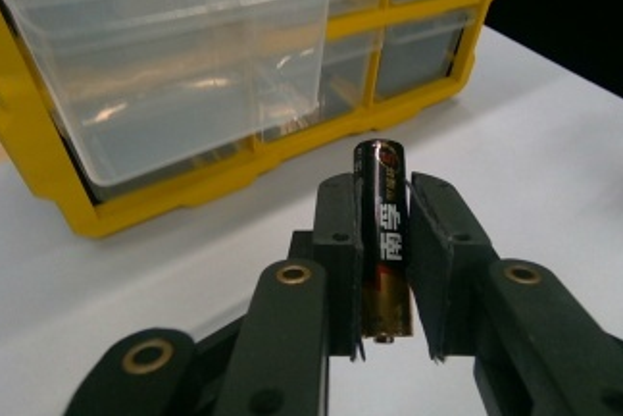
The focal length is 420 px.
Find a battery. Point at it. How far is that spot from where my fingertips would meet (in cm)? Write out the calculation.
Where the fingertips would meet: at (374, 212), depth ≈ 11.4 cm
Battery: at (379, 170), depth ≈ 9.8 cm
Ahead = object depth − fingertip depth = 9.8 − 11.4 = -1.6 cm
Right of the fingertips ≈ 0.0 cm
Down from the fingertips ≈ -1.1 cm
Total distance = √(ahead² + right² + down²) = √((-1.6)² + 0.0² + (-1.1)²) = 1.9 cm
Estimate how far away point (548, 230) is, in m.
0.345
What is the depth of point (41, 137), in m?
0.220
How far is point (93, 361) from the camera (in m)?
0.237
